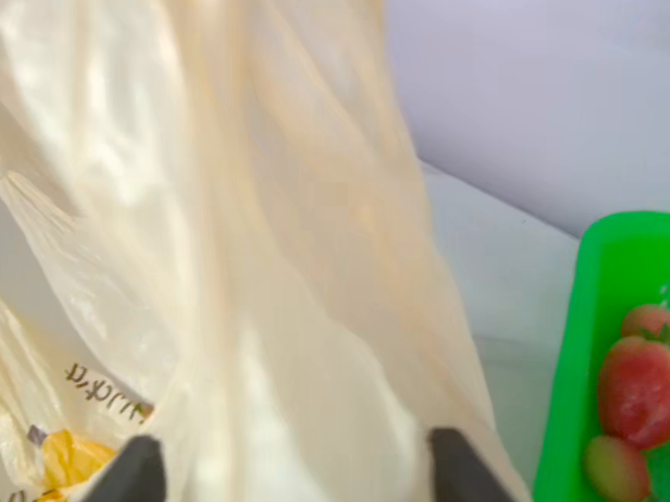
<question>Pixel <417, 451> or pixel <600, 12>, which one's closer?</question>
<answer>pixel <417, 451></answer>
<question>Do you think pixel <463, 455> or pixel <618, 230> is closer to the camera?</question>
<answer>pixel <463, 455></answer>
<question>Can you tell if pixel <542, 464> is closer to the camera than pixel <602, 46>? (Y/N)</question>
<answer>Y</answer>
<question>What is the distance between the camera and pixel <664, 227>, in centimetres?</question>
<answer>about 43.8 cm</answer>
